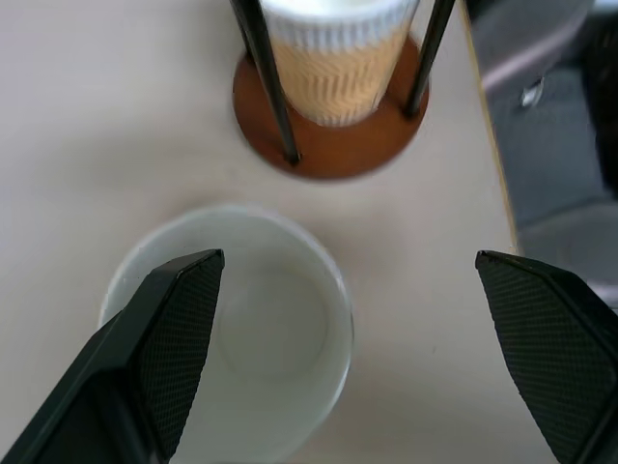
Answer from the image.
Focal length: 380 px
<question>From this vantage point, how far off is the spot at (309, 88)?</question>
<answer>16 centimeters</answer>
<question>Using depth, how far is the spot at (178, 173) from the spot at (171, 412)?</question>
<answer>16 centimeters</answer>
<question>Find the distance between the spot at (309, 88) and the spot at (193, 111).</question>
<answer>8 centimeters</answer>
